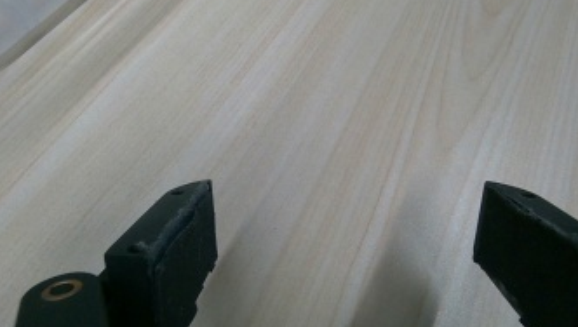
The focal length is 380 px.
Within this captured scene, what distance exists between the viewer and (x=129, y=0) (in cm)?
16.2

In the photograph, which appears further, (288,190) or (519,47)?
(519,47)

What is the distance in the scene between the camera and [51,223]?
4.65 inches

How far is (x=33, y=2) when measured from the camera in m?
0.138

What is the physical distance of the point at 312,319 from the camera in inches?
4.31

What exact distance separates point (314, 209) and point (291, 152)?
0.023 meters

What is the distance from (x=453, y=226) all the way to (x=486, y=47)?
0.294ft

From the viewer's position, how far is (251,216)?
0.123 metres

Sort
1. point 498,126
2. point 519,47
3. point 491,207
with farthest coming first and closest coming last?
point 519,47 > point 498,126 > point 491,207

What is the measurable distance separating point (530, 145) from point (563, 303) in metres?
0.095

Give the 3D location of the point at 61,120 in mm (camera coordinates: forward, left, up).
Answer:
(134, 77, 14)

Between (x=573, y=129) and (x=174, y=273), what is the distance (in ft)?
0.532

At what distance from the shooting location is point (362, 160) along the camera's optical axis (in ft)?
0.443

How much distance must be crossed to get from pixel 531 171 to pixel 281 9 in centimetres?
12.1

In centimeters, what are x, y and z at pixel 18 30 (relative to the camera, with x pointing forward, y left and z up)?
(13.9, 9.3, 4.6)

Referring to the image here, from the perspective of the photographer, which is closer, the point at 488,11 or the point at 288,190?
the point at 288,190

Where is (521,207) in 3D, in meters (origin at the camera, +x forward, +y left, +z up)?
(0.077, -0.050, -0.009)

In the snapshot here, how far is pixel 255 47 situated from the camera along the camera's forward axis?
15.5cm

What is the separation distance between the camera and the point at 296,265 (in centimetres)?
11.7

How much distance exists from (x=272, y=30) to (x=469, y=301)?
0.126 metres

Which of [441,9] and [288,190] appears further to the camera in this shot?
[441,9]

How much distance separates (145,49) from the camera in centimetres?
15.1

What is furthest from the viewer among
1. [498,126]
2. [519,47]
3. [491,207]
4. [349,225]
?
[519,47]
